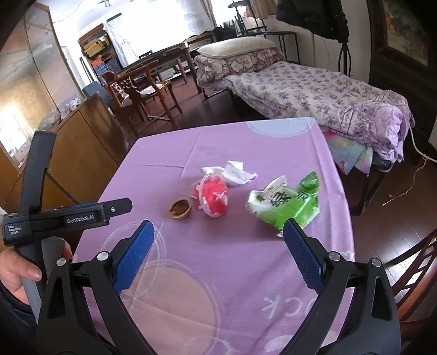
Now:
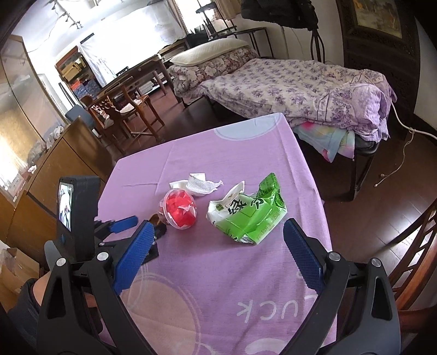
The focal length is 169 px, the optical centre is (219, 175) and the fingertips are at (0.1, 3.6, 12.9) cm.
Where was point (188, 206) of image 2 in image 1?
[221, 193]
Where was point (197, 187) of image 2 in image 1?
[233, 176]
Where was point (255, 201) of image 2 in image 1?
[302, 195]
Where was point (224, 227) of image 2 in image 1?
[269, 218]
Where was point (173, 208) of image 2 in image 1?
[207, 193]
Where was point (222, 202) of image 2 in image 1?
[263, 193]
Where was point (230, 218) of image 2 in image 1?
[275, 209]
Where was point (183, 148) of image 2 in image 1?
[212, 135]
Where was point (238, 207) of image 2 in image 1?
[282, 199]
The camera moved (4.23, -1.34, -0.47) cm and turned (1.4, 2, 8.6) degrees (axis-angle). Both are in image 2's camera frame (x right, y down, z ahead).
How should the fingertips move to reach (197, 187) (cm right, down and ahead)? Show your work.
In image 1: (233, 176)
Lens distortion: small
Corrected for the turn = (233, 176) rotated by (-1.4, -2, -8.6) degrees = (227, 178)
Disparity in x = 227 - 197 = 30 px
Pixels from centre = 227 - 219 = 8 px
Depth = (focal length * move right - pixels from centre * move ahead) / disparity = (169 * 4.23 - 8 * (-0.47)) / 30 = (714.87 - (-3.76)) / 30 = 718.63 / 30 = 24.0 cm
Right of the camera = (x - centre x) * depth / focal length = (197 - 219) * 24.0 / 169 = -3.1 cm
Down from the camera = (y - centre y) * depth / focal length = (187 - 175) * 24.0 / 169 = 1.7 cm
Offset = (right, down, depth) - fingertips = (-3.1, 1.7, 24.0) - (0.1, 3.6, 12.9) = (-3.2, -1.9, 11.1) cm
Between the fingers? no
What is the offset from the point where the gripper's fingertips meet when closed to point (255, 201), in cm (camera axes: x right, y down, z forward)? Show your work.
In image 1: (302, 195)
Lens distortion: too large to triangulate
Depth: about 15.4 cm
Right of the camera: about 3.4 cm
Down from the camera: about 2.5 cm
Offset = (right, down, depth) - fingertips = (3.4, 2.5, 15.4) - (0.1, 3.6, 12.9) = (3.3, -1.1, 2.5) cm
Between the fingers? no
